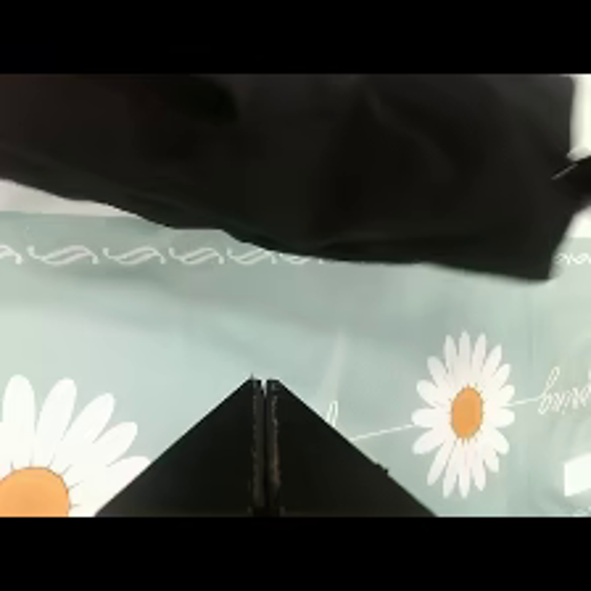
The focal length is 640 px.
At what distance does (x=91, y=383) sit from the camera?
0.299m

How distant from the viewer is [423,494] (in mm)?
435

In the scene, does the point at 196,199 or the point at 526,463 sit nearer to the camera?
the point at 196,199

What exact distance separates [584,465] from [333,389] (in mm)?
310

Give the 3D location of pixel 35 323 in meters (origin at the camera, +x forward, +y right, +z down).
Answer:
(0.284, -0.107, 0.008)

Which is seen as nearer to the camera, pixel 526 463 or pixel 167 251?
pixel 167 251

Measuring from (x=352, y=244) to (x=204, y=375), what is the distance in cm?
12.5

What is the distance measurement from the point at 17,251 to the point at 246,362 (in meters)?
0.133

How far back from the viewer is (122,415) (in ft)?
1.010

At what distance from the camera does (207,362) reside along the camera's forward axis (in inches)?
13.19

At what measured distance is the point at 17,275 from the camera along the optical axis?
10.98 inches

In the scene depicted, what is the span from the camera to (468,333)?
461mm

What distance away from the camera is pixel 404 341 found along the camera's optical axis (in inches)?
16.65

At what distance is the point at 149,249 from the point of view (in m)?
0.315

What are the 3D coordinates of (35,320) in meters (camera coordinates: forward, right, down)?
(0.284, -0.107, 0.007)

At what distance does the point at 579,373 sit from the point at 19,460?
0.466 meters

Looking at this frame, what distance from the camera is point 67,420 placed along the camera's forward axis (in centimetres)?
29.2

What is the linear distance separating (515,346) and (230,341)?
0.860ft

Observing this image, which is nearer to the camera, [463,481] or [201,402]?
[201,402]

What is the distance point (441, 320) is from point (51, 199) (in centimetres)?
27.5

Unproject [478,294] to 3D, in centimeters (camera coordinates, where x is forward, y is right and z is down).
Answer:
(46.8, 15.0, -0.9)
